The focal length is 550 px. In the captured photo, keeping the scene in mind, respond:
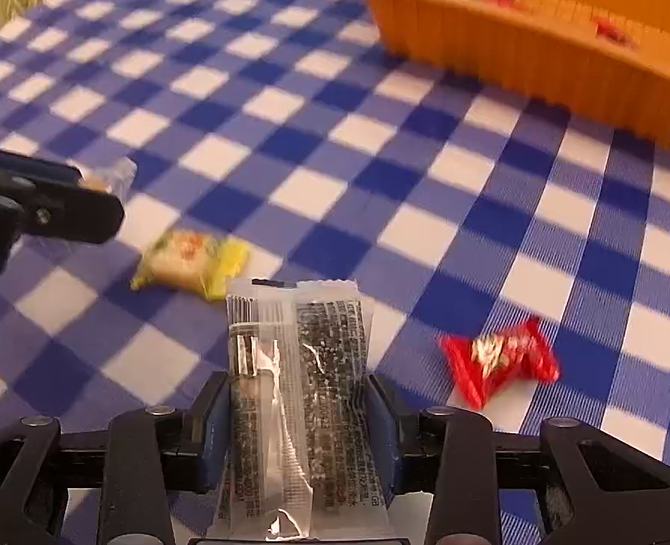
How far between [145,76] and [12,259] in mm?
160

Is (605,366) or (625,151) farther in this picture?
(625,151)

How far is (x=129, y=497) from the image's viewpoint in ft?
0.217

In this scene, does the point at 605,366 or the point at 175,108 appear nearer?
the point at 605,366

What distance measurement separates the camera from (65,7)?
414 mm

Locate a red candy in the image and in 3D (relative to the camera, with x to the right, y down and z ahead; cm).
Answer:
(499, 357), at (5.6, 2.9, 18.3)

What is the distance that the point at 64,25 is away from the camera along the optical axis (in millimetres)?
390

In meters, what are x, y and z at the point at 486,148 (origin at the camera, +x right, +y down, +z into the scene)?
(0.080, -0.065, 0.284)

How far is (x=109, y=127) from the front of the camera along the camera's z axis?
0.966 feet

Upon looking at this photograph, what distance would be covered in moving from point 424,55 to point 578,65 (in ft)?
0.329

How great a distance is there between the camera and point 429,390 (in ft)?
0.636

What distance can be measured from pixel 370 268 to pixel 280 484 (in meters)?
0.121

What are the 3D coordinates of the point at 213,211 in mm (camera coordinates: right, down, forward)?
(-55, -28, 251)

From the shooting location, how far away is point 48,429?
82 mm

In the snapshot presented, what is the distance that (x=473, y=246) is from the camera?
0.786 ft

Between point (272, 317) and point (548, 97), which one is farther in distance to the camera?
point (548, 97)

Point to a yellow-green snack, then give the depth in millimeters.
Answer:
[192, 262], 216 millimeters

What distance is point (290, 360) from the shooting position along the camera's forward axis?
140 millimetres

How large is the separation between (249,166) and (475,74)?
159 millimetres
